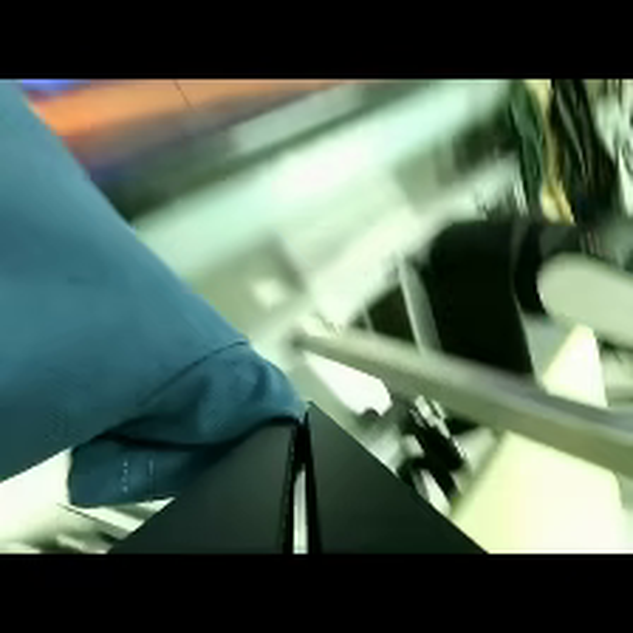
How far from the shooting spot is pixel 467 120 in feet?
1.934

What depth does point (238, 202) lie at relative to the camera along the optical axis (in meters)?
0.393

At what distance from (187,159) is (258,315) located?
0.328ft

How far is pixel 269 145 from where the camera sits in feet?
1.344

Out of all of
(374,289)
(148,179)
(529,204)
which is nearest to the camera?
(148,179)

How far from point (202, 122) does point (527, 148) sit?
0.417m

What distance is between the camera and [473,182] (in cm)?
60.0

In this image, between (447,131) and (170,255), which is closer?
(170,255)

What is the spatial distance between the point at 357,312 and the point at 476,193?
203mm

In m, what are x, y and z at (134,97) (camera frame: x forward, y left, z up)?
(0.341, 0.081, 0.116)

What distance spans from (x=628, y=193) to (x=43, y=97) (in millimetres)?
600

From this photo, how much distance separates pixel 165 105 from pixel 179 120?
1.0 centimetres

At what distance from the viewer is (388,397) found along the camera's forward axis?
1.654 ft

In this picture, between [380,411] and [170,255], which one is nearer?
[170,255]

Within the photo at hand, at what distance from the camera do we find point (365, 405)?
484 mm

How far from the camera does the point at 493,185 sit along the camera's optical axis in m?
0.627

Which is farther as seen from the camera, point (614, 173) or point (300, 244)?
point (614, 173)

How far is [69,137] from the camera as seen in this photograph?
31.5cm

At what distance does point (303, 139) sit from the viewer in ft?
1.417

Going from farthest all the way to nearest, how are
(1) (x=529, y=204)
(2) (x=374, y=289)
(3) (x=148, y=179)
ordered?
1. (1) (x=529, y=204)
2. (2) (x=374, y=289)
3. (3) (x=148, y=179)

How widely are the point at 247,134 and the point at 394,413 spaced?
0.234m

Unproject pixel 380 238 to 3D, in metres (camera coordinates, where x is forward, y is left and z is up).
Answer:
(0.497, -0.062, 0.065)

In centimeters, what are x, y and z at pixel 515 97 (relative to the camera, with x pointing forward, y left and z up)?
(65.3, -21.2, 22.2)
